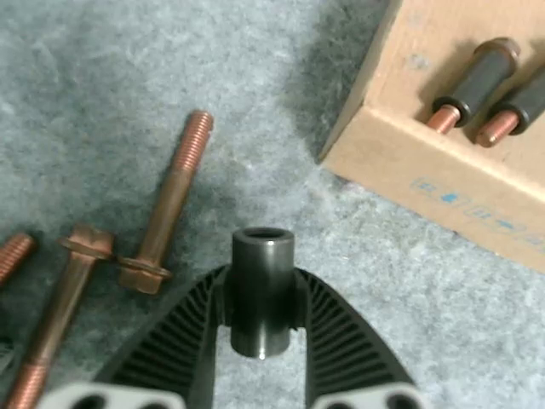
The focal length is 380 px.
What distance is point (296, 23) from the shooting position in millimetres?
177

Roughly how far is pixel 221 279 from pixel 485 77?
0.141 meters

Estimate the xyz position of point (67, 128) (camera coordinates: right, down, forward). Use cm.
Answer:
(-8.4, -3.0, 15.0)

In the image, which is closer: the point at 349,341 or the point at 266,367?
the point at 349,341

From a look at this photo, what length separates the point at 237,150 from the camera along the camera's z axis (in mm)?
157

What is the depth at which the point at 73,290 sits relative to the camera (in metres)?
0.130

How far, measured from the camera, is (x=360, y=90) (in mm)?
132

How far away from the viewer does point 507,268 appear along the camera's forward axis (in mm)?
164

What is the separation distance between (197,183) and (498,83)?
13.7cm

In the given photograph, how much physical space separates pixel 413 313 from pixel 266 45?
0.424ft

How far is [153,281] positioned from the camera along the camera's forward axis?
13.2cm

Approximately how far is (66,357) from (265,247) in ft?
0.269

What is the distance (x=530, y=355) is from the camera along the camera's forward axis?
155 millimetres

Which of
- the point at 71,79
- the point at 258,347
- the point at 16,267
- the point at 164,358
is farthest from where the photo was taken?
the point at 71,79

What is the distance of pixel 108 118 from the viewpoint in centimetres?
15.3

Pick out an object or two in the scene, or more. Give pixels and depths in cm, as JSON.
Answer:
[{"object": "sleeve", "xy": [262, 256], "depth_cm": 10.9}]

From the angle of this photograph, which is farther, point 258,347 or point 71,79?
point 71,79

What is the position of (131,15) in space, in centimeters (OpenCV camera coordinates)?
(-6.5, -8.1, 16.5)
